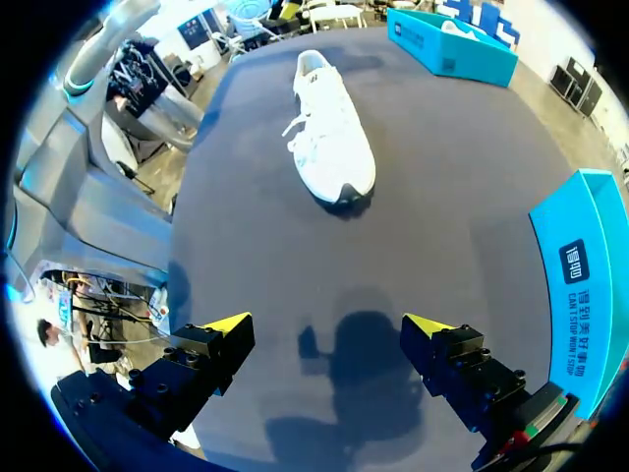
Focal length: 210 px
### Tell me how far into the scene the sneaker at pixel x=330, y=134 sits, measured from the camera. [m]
0.227

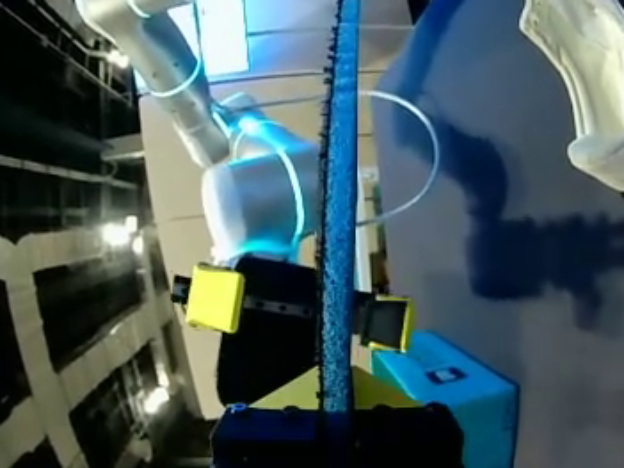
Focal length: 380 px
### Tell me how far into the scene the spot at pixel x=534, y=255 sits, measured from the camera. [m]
0.396

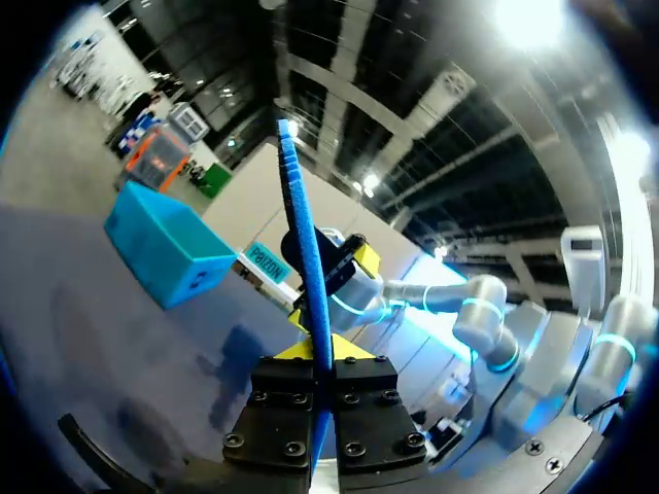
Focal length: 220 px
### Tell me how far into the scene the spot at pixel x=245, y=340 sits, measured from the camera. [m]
0.549

